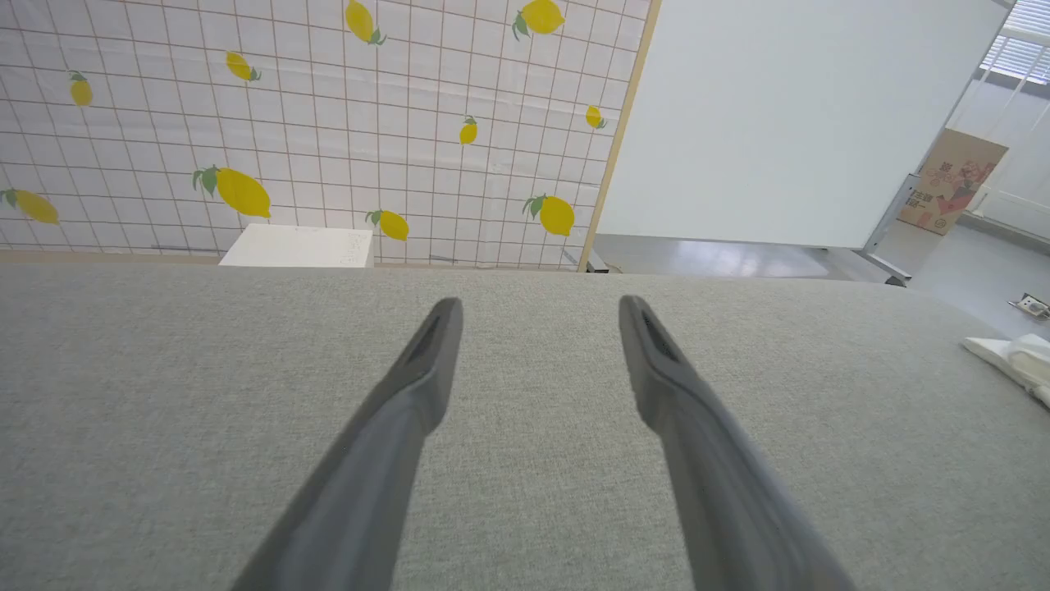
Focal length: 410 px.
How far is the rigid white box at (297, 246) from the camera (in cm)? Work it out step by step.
Physical span ≈ 23.3 cm
Edges: (233, 244), (371, 249)
Apparent span = √((371 − 233)² + (249 − 244)²) = 138 px
Distance = focal length × physical span ÷ apparent span = 410 × 23.3 ÷ 138 = 69.2 cm
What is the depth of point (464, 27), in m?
0.650
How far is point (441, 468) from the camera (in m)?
0.184
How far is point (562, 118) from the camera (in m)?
0.766
